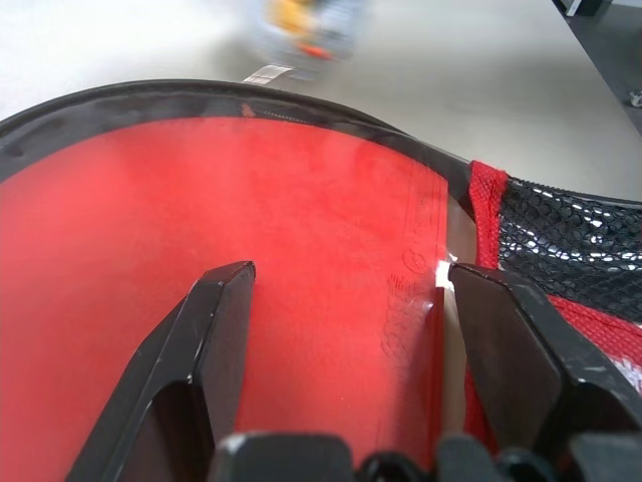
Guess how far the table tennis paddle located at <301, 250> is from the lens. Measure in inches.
approx. 4.7 in
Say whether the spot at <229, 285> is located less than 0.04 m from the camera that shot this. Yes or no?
no
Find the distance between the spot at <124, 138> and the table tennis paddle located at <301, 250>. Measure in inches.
approx. 3.4 in
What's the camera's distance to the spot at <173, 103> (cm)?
approx. 16.3 cm
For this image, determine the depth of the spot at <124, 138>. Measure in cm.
approx. 14.8 cm
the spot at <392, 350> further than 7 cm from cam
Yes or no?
yes
